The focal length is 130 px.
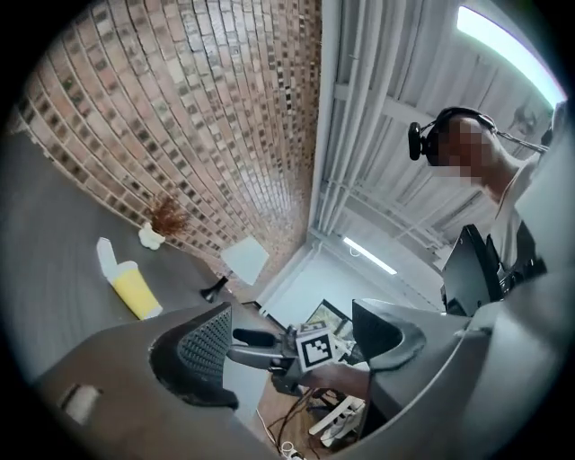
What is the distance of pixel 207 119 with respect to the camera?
504mm

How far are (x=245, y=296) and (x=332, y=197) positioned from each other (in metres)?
2.57

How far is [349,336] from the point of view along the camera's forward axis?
288.6 centimetres

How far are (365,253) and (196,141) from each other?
276.4 cm

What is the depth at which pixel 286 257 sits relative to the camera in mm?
3300

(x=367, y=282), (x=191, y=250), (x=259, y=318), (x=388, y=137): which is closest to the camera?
(x=191, y=250)

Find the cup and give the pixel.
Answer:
[134,292]

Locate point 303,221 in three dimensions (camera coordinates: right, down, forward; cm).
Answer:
(23.0, -21.2, 274.0)

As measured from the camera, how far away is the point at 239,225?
4.010 feet

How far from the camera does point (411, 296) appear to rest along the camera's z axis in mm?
2637

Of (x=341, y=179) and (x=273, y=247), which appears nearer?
(x=341, y=179)

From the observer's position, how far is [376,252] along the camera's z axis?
9.645ft

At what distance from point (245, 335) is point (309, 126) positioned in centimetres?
157.1

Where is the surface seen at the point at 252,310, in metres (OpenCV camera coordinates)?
(-0.927, 1.870, 2.903)

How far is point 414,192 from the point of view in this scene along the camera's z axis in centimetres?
148.0

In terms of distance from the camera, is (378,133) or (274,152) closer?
(274,152)

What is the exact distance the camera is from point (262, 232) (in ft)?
5.45

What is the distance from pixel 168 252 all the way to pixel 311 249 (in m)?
3.63
